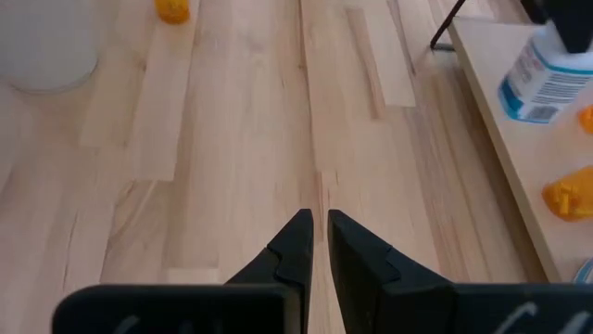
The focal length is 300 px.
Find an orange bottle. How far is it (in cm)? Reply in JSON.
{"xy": [567, 194], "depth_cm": 26.7}
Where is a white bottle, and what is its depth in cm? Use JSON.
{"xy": [548, 77], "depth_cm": 22.6}
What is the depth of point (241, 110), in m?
0.33
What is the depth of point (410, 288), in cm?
5.6
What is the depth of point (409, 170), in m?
0.33
